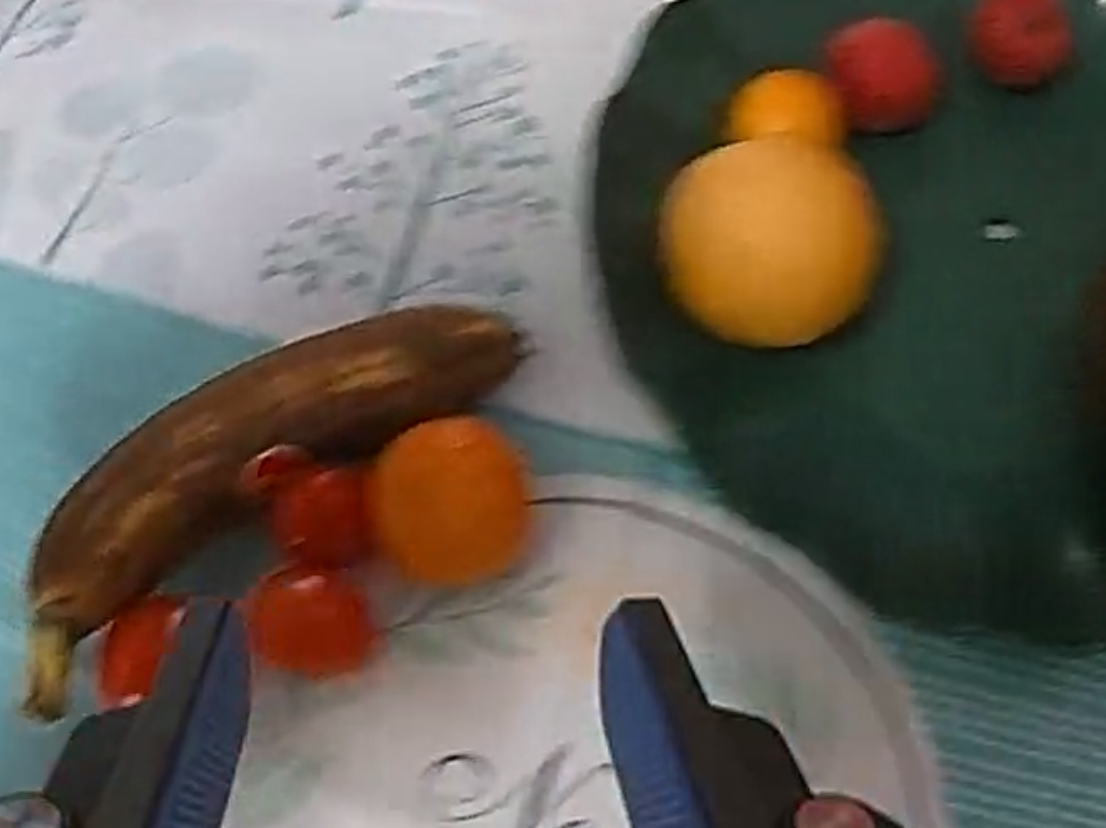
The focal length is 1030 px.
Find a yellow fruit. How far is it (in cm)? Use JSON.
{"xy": [770, 228], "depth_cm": 22.8}
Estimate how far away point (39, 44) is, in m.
0.407
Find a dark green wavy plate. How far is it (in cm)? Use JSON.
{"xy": [919, 448], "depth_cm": 23.8}
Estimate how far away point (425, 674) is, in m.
0.246
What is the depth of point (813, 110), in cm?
26.5
